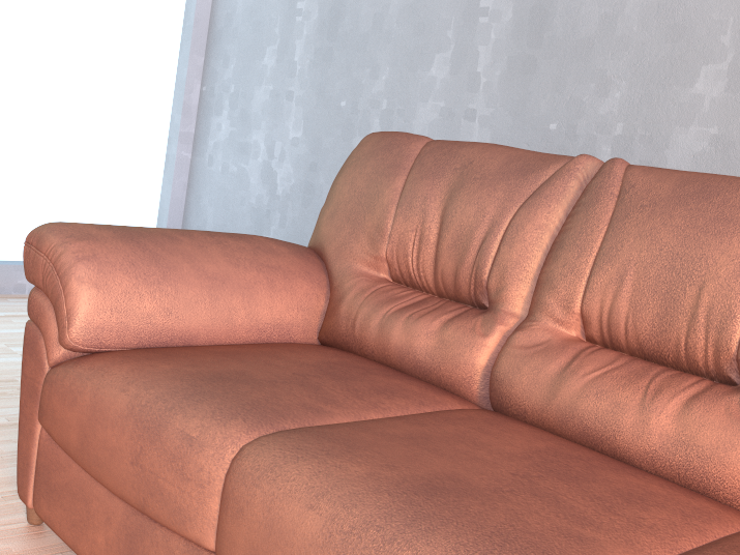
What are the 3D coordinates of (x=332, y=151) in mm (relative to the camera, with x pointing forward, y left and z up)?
(3848, 157, 529)

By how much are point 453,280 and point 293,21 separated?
239cm

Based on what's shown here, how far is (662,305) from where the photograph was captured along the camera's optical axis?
1.66 meters

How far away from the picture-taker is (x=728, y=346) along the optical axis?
1564 mm

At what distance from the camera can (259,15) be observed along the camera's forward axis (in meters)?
4.23

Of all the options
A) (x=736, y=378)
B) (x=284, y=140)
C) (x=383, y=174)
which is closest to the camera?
(x=736, y=378)

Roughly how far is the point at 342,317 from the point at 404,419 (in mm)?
519

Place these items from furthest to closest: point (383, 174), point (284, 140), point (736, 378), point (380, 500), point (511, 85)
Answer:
point (284, 140)
point (511, 85)
point (383, 174)
point (736, 378)
point (380, 500)

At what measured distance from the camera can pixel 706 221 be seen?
1662 millimetres

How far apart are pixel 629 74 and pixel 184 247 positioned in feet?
5.20

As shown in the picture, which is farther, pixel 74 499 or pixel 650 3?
pixel 650 3

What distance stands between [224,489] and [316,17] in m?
2.92

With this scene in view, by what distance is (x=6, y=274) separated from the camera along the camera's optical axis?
4079 millimetres

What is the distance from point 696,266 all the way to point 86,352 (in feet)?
3.82

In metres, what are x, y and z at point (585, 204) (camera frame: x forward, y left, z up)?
(1.85, -0.43, 0.15)

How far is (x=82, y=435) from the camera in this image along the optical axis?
66.6 inches

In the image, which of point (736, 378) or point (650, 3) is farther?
point (650, 3)

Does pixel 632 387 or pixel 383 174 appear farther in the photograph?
pixel 383 174

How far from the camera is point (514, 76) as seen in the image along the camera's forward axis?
318cm

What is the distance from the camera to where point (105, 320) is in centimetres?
180

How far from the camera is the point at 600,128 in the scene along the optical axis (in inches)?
116

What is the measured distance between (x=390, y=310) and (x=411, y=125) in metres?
1.65

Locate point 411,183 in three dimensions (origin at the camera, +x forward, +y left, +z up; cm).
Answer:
(215, -10, 22)
